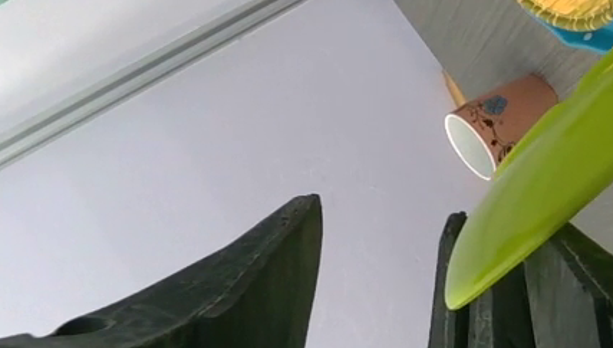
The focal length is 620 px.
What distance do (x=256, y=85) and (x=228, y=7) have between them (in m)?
0.113

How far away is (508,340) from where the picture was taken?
0.192 meters

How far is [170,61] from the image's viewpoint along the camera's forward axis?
890mm

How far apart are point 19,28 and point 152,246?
0.311m

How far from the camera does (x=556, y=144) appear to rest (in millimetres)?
115

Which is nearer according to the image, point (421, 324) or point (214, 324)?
point (214, 324)

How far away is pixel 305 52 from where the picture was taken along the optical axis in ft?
3.019

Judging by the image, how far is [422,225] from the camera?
873mm

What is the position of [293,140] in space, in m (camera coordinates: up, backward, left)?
(0.048, -0.896, 0.014)

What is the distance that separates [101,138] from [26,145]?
0.087m

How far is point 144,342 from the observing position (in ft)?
0.227

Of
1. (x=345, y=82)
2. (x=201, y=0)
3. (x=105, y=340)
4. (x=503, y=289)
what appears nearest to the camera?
(x=105, y=340)

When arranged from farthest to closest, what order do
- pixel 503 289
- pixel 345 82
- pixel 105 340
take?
1. pixel 345 82
2. pixel 503 289
3. pixel 105 340

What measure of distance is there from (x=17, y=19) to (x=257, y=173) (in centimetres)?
33.8

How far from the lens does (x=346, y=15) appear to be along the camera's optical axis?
3.061 ft

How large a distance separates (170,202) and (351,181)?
0.792 ft

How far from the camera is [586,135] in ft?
0.356

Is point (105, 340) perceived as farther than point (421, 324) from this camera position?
No

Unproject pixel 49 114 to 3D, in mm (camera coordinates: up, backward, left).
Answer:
(80, -883, 326)

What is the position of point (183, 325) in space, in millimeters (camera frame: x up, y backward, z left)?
(-18, -79, 14)

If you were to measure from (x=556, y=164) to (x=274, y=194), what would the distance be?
0.766 meters

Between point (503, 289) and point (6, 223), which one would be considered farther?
point (6, 223)

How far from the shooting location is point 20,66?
0.767m
